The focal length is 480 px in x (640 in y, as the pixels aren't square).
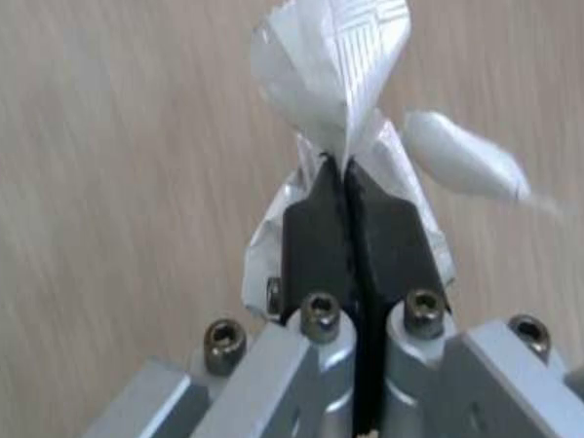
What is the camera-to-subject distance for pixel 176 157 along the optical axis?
290 millimetres

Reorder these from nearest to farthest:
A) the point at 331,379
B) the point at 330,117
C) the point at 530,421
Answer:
the point at 530,421 → the point at 331,379 → the point at 330,117

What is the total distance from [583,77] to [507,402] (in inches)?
11.18

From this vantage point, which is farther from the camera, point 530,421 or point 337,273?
point 337,273

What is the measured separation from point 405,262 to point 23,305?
240 millimetres

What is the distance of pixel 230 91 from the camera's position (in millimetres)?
302

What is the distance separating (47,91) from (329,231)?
0.265 metres

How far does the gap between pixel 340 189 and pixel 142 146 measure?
0.194 metres

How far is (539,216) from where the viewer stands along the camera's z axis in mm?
268

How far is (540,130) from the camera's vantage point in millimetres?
283

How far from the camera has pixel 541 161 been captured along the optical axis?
27.8 centimetres

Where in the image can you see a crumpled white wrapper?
(337, 60)

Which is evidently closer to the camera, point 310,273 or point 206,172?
point 310,273

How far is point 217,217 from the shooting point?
0.278m

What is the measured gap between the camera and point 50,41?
0.323 meters

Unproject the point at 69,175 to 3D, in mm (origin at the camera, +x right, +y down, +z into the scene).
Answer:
(-135, -20, 292)

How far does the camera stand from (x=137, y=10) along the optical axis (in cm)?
32.6

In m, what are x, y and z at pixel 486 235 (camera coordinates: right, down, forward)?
(0.111, 0.006, 0.267)
